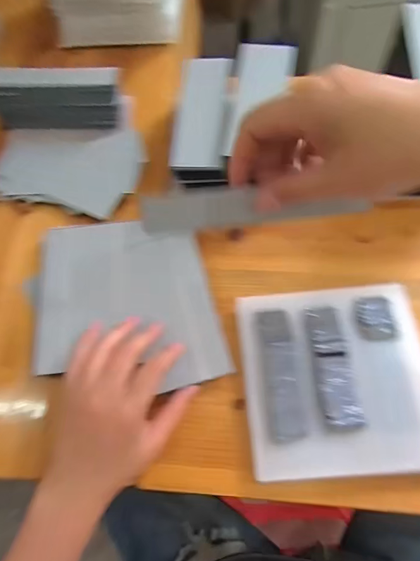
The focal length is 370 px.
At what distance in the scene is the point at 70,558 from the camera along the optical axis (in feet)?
0.933

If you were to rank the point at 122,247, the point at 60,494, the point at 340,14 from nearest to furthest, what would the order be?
the point at 60,494, the point at 122,247, the point at 340,14

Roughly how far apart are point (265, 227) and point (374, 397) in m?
0.198

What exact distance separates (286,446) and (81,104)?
43.7 cm

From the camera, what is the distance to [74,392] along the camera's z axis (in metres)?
0.302

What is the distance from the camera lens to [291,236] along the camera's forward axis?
1.319ft

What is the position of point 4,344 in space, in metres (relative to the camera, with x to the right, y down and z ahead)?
(-0.203, 0.063, 0.362)

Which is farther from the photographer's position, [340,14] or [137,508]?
[340,14]

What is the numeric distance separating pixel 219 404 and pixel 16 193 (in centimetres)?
33.0

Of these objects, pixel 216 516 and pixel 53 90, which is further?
pixel 216 516

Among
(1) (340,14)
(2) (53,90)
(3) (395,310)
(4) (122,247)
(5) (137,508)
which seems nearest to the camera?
(3) (395,310)

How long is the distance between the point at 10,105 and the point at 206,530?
616mm

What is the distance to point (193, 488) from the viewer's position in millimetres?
317

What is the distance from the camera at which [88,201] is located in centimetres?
44.3

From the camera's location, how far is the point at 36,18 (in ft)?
1.780

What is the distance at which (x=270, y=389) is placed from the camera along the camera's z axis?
323mm

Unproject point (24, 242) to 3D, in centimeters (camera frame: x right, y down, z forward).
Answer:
(-21.0, -4.3, 41.6)

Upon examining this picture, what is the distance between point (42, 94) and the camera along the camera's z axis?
0.430m

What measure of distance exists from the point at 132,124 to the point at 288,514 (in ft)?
3.196

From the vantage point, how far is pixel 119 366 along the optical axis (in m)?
0.302

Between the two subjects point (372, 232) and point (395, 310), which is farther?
point (372, 232)

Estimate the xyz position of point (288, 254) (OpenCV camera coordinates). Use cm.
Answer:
(8.5, -2.8, 39.7)

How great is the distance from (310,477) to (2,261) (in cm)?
37.0
